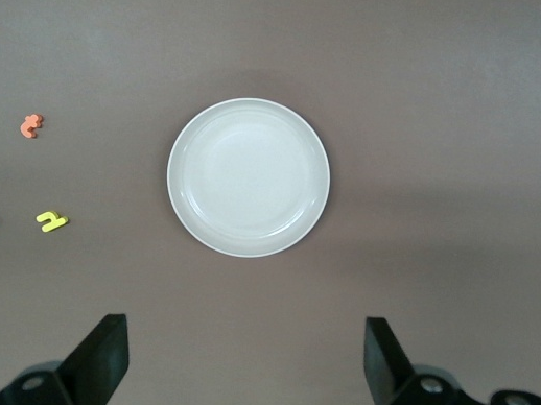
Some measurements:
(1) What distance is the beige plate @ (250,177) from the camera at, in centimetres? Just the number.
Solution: 51.0
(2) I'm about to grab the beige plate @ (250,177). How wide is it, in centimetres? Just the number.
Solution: 20.0
